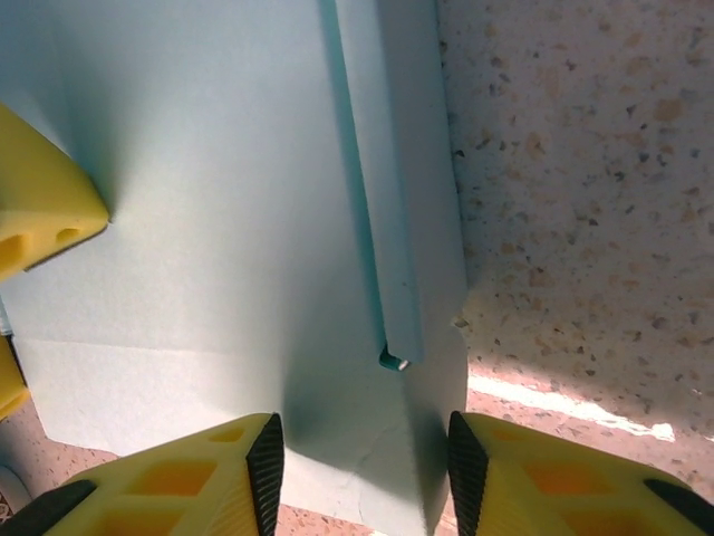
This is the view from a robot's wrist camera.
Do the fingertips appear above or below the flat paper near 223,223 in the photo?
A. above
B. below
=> B.
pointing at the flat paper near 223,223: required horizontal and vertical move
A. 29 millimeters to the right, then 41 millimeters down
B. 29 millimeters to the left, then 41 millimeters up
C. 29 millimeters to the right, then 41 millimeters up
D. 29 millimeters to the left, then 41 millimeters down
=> B.
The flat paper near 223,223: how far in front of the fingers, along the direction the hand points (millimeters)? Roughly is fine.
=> 17 millimeters
